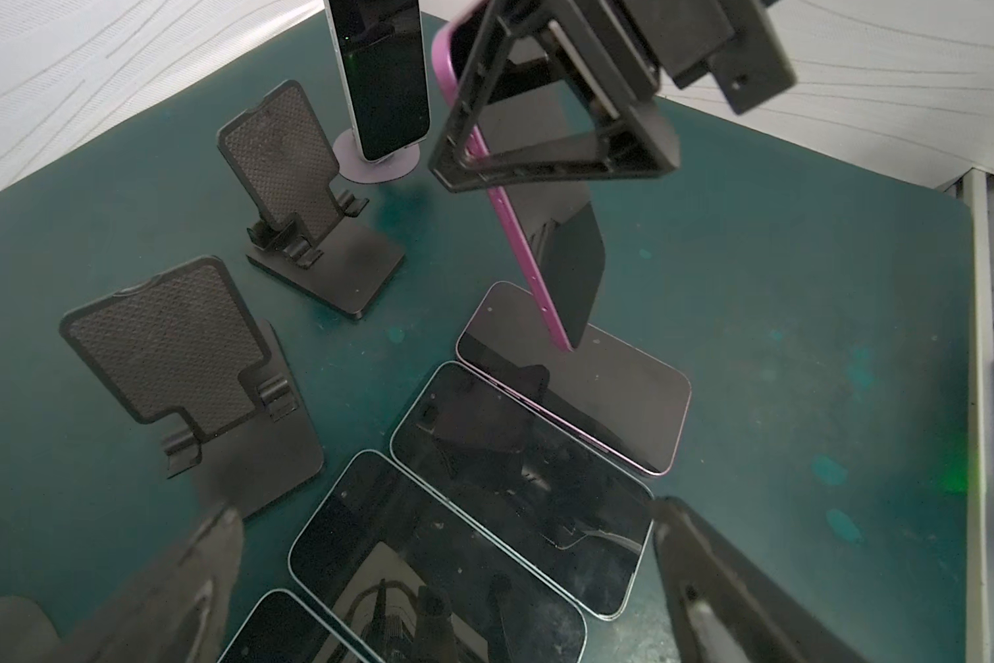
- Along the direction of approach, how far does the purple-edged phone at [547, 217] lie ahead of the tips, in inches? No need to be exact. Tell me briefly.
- Around 5 inches to go.
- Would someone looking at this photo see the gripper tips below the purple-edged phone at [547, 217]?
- Yes.
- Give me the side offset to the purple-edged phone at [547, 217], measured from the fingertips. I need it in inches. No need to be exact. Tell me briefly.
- 2 inches right or so.
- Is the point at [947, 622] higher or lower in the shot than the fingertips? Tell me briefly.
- The point at [947, 622] is lower in the shot.
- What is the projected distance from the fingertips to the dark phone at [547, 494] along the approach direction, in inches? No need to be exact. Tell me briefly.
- 4 inches along the approach axis.
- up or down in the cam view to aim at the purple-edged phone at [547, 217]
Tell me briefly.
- In the picture, up.
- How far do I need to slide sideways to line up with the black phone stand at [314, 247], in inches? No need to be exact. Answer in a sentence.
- It comes to 3 inches left.
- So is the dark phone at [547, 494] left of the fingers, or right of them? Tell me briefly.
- Right, I think.
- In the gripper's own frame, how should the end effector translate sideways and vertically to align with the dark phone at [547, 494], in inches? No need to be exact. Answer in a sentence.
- Shift 2 inches right and 5 inches down.
